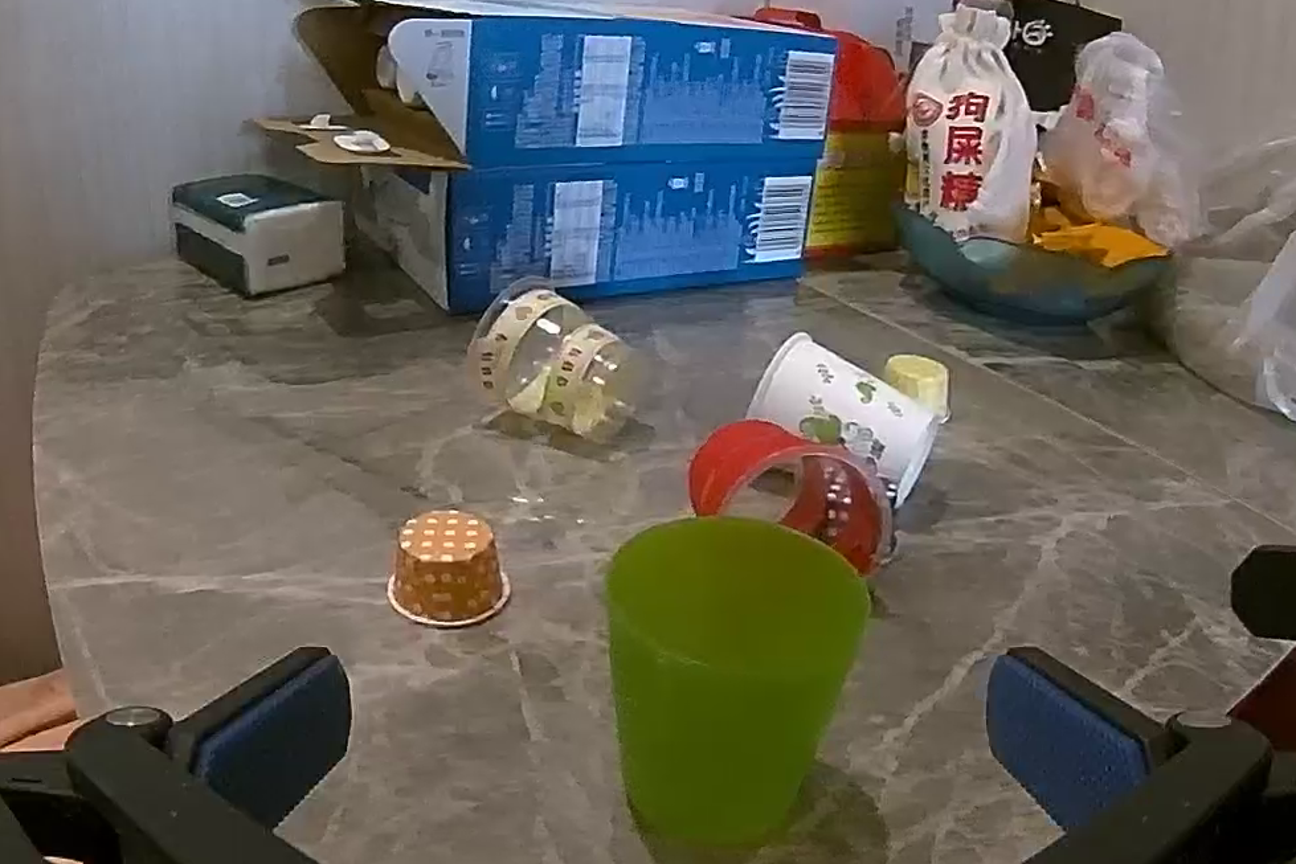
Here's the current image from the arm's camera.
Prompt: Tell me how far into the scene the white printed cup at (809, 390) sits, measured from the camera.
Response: 472 mm

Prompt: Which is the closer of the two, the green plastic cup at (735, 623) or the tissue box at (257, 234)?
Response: The green plastic cup

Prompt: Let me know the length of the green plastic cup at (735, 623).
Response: 102 mm

